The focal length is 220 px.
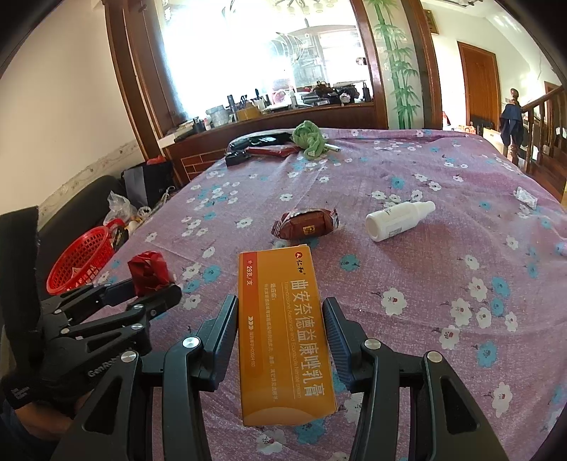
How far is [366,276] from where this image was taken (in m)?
0.183

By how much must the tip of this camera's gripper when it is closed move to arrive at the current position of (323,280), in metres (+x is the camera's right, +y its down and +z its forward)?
(0.038, -0.004, 0.063)

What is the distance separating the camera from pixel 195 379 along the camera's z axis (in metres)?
0.062

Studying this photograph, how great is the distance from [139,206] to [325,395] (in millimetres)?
1366

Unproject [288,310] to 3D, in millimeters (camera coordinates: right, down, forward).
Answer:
(5, 35, 111)

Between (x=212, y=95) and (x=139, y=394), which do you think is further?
(x=212, y=95)

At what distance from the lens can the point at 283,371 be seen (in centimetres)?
8.9

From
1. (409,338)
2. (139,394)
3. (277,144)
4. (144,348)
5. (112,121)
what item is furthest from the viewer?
(112,121)

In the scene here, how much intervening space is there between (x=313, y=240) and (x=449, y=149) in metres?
0.466

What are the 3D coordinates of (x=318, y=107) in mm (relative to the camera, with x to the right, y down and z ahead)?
(150, -533, 713)

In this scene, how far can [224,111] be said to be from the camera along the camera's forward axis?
0.948 meters

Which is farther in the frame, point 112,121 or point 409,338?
point 112,121

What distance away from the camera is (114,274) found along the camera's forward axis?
27.6 cm

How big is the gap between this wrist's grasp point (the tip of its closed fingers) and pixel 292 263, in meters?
0.026

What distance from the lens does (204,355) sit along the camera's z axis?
2.82 inches

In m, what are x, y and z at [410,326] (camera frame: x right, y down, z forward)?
(0.099, 0.062, 0.135)

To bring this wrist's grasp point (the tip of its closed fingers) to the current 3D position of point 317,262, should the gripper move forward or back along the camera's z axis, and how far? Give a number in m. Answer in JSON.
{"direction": "forward", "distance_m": 0.082}

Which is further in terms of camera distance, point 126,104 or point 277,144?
point 126,104

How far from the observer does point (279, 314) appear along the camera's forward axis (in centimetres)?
11.0

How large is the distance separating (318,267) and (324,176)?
0.222 meters

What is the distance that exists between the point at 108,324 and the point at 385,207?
0.312 meters

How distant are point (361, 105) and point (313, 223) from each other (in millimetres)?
734

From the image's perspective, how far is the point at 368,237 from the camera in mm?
224

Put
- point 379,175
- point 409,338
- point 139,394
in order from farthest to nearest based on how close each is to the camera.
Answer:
point 379,175 → point 409,338 → point 139,394

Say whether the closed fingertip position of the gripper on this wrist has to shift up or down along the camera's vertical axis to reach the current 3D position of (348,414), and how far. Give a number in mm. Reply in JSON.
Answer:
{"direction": "down", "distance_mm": 69}

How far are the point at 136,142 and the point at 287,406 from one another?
76.67 inches

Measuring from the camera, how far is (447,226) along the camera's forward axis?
0.202 meters
